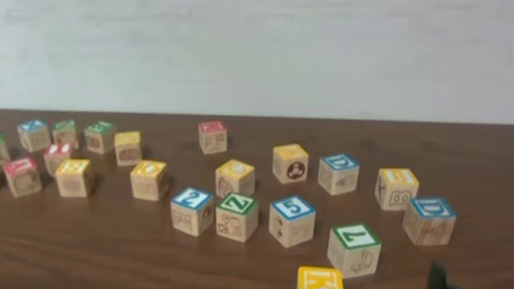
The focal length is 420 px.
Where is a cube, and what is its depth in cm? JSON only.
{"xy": [354, 247], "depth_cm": 32.4}
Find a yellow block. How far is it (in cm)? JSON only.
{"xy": [320, 284], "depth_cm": 29.2}
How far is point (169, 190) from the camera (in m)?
0.46
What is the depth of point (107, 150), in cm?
53.7
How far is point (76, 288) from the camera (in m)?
0.34
